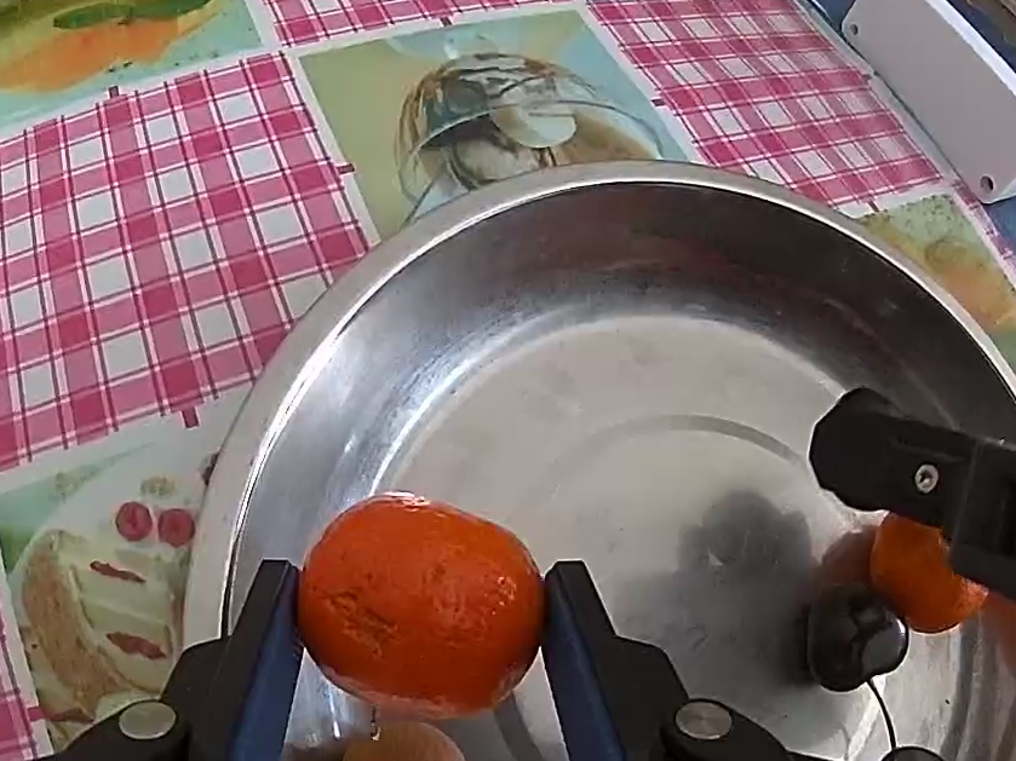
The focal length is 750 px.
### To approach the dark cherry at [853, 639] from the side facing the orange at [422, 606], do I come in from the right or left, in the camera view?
left

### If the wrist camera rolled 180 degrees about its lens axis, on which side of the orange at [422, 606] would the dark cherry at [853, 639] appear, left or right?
left

